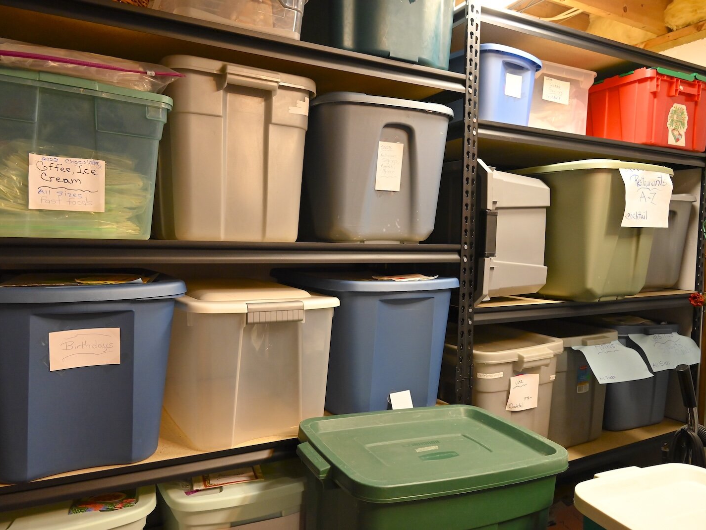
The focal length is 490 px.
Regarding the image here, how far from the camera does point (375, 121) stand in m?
1.47

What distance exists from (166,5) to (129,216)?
551mm

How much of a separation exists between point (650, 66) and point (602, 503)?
6.01 ft

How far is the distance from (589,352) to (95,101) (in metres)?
1.87

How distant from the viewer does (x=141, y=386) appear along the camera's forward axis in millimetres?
1195

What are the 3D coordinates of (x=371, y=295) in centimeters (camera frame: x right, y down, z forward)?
(6, 9, 152)

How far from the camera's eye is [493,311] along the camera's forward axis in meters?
1.75

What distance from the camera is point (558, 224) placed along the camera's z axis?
6.45 ft

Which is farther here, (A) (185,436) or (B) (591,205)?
(B) (591,205)

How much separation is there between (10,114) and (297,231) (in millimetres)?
811

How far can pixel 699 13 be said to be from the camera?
7.42ft

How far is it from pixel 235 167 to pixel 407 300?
26.5 inches

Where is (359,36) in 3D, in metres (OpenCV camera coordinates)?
(0.02, -0.69, 1.47)

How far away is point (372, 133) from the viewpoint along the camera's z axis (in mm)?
1469

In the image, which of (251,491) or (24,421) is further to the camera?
(251,491)

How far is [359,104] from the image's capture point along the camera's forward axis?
1.45 metres

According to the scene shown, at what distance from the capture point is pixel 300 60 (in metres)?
1.35

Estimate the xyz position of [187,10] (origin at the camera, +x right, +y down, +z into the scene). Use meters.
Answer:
(-0.42, -0.64, 1.23)

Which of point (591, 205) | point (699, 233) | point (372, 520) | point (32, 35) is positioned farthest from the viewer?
point (699, 233)

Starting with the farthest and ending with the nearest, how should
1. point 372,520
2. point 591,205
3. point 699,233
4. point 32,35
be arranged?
point 699,233
point 591,205
point 32,35
point 372,520

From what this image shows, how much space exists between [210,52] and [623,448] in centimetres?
216

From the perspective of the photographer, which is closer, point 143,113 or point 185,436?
point 143,113

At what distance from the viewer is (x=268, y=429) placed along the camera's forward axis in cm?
140
